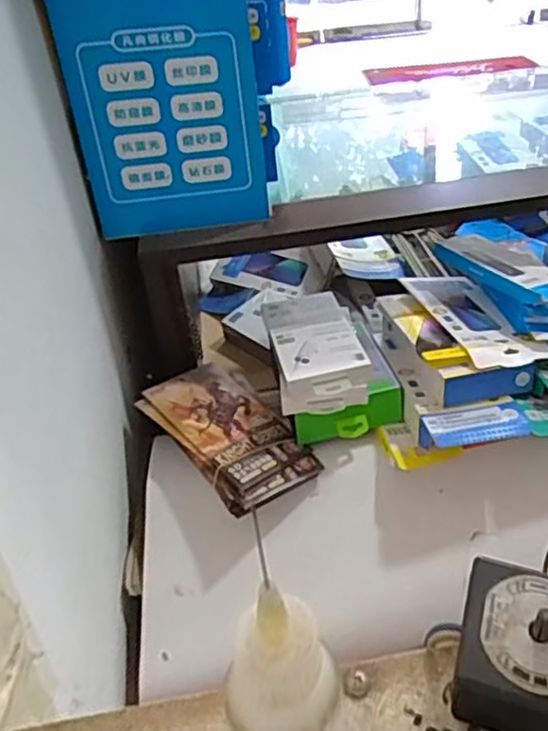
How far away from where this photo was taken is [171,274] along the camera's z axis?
88.1cm

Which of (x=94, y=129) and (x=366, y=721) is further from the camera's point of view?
(x=94, y=129)

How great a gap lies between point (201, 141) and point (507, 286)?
43.7 centimetres

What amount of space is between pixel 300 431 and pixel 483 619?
61.0 centimetres

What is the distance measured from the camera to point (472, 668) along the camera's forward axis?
252 mm

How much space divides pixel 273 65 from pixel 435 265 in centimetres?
44.0

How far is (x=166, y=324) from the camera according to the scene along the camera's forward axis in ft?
3.07

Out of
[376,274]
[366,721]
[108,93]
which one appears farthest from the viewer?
[376,274]

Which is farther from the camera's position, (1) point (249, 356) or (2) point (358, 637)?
(1) point (249, 356)

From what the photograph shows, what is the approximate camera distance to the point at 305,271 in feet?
3.86

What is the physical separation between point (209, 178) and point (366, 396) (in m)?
0.34

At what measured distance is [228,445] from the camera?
853 millimetres

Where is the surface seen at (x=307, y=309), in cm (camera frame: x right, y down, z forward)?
(4.8, -8.2, 94.7)

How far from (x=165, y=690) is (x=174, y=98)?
2.099ft

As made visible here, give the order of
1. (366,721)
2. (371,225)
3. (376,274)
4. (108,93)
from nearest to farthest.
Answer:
(366,721) < (108,93) < (371,225) < (376,274)

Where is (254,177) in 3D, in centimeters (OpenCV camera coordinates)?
(-2.5, -24.1, 83.8)

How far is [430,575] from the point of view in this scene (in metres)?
0.82

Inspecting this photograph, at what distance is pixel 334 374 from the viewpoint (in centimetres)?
81.4

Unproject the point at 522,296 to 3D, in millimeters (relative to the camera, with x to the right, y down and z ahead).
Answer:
(322, -90, 849)

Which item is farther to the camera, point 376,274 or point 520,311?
point 376,274

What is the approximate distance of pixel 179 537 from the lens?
2.806 feet

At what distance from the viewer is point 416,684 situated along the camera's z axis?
11.08 inches

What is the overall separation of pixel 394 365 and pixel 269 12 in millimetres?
488
